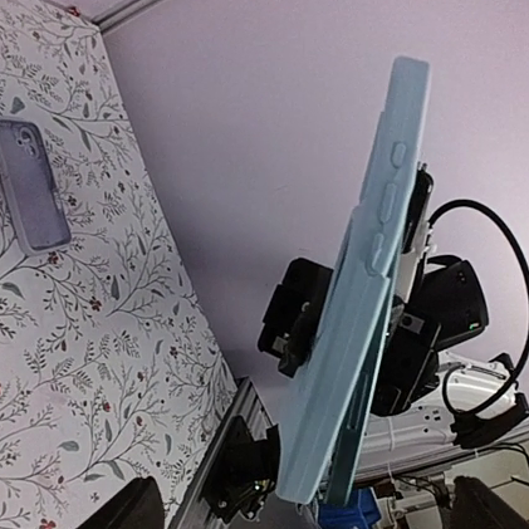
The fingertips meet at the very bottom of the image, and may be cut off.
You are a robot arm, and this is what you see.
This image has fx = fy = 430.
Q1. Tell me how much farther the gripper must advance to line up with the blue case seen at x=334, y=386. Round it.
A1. 3 centimeters

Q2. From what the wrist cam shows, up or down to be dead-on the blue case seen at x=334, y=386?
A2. Up

